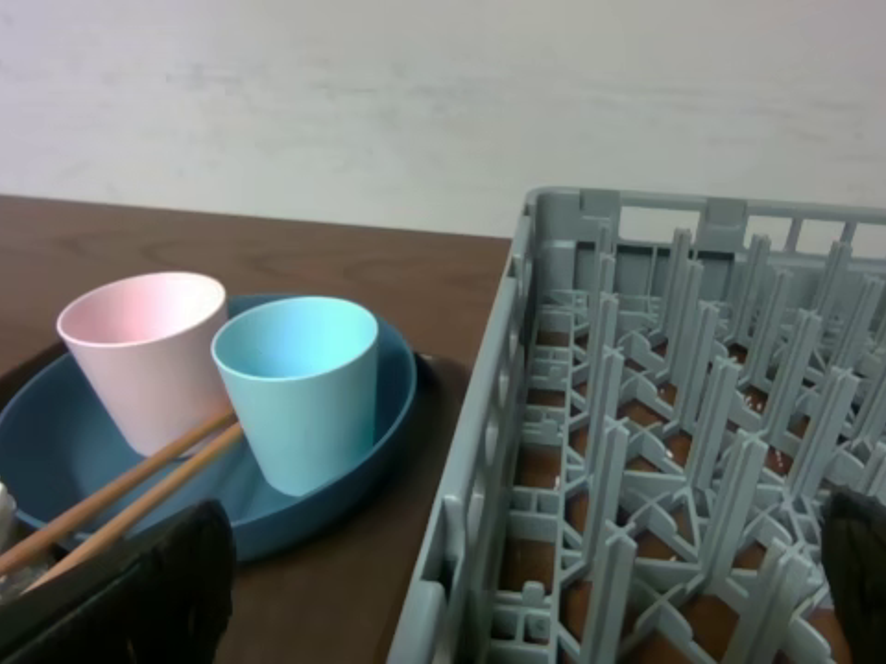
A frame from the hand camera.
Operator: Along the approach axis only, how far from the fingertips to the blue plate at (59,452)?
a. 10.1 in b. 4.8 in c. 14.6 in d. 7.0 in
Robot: d
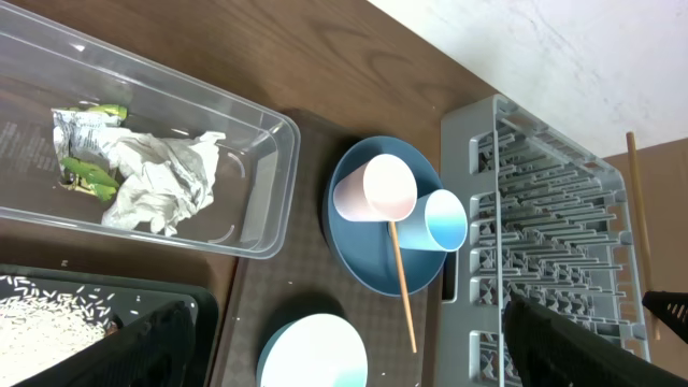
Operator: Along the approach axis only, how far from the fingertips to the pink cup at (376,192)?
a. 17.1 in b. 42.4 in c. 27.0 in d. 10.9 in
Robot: d
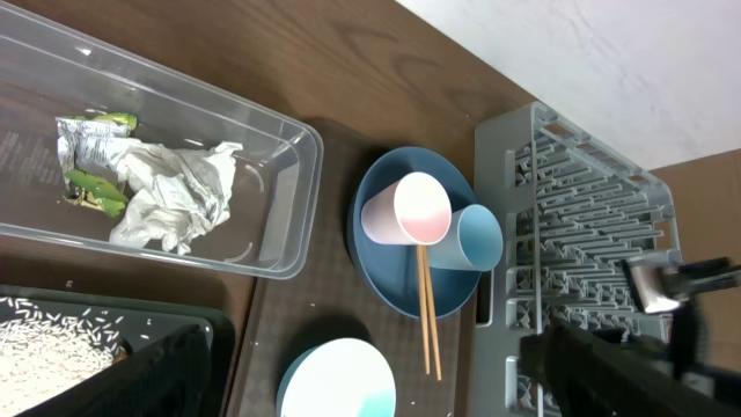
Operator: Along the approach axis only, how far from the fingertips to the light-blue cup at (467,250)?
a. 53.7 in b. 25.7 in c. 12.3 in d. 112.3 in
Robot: c
